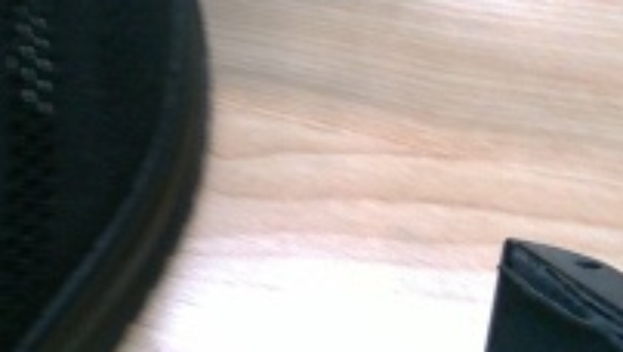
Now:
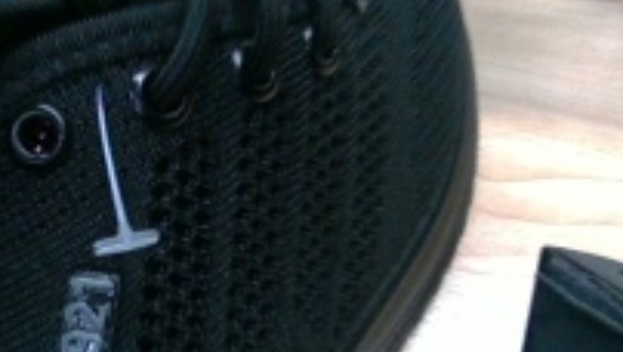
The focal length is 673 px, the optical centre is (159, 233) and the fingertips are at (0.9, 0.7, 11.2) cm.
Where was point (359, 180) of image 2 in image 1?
[15, 173]
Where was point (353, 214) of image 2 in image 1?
[7, 210]
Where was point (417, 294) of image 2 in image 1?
[129, 284]
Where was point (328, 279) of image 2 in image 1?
out of view
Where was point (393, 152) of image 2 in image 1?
[69, 139]
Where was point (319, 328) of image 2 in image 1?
out of view
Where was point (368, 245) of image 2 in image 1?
[34, 241]
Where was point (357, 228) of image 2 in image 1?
[16, 225]
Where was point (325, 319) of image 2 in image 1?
out of view
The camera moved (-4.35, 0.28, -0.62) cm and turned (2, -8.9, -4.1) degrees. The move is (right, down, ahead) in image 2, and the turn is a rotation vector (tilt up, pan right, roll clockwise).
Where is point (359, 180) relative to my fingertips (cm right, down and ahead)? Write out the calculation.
In image 1: (15, 173)
Lens distortion: small
Corrected for the turn = (15, 173) rotated by (-2, 8.9, 4.1) degrees = (125, 191)
Disparity in x = 125 - 359 = -234 px
Pixels from centre = 125 - 159 = -34 px
Depth = (focal length * move right - pixels from centre * move ahead) / disparity = (673 * (-4.35) - (-34) * (-0.62)) / (-234) = (-2927.55 - 21.08) / (-234) = -2948.63 / (-234) = 12.6 cm
Right of the camera = (x - centre x) * depth / focal length = (359 - 159) * 12.6 / 673 = 3.7 cm
Down from the camera = (y - centre y) * depth / focal length = (180 - 233) * 12.6 / 673 = -1.0 cm
From the fingertips = (right, down, depth) - fingertips = (3.7, -1.0, 12.6) - (0.9, 0.7, 11.2) = (2.8, -1.7, 1.4) cm
Between the fingers? no
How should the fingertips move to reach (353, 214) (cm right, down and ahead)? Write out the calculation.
In image 1: (7, 210)
Lens distortion: small
Corrected for the turn = (7, 210) rotated by (-2, 8.9, 4.1) degrees = (115, 227)
Disparity in x = 115 - 353 = -238 px
Pixels from centre = 115 - 159 = -44 px
Depth = (focal length * move right - pixels from centre * move ahead) / disparity = (673 * (-4.35) - (-44) * (-0.62)) / (-238) = (-2927.55 - 27.28) / (-238) = -2954.83 / (-238) = 12.4 cm
Right of the camera = (x - centre x) * depth / focal length = (353 - 159) * 12.4 / 673 = 3.6 cm
Down from the camera = (y - centre y) * depth / focal length = (214 - 233) * 12.4 / 673 = -0.4 cm
From the fingertips = (right, down, depth) - fingertips = (3.6, -0.4, 12.4) - (0.9, 0.7, 11.2) = (2.7, -1.1, 1.2) cm
Between the fingers? maybe
